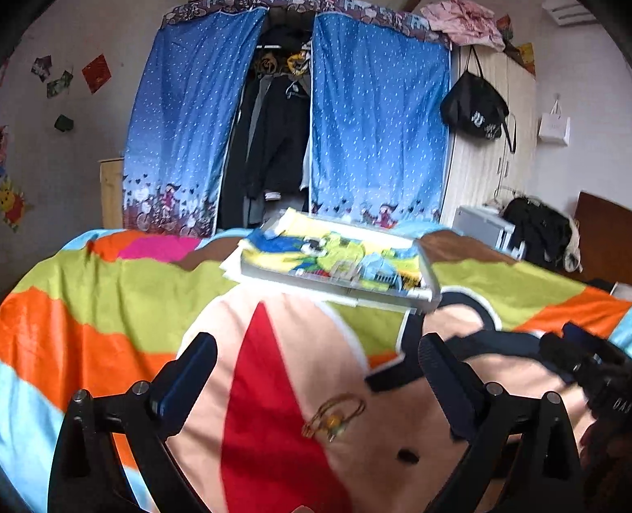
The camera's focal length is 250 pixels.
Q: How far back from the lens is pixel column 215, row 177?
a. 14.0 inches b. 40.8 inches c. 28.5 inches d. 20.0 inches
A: b
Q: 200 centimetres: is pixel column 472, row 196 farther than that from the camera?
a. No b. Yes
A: a
